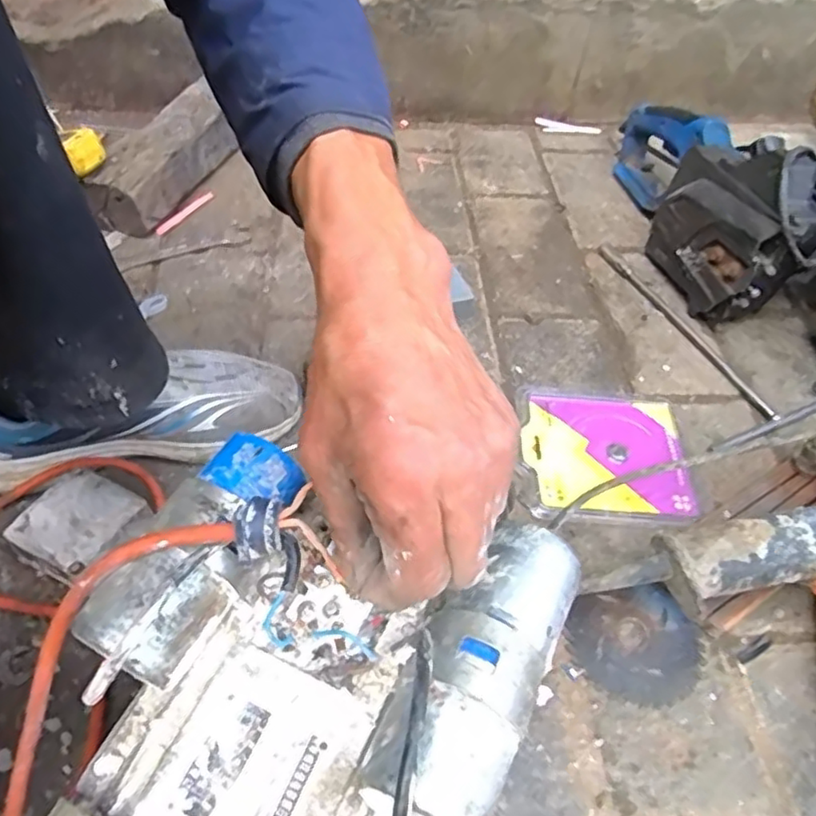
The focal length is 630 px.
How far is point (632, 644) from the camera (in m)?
0.463
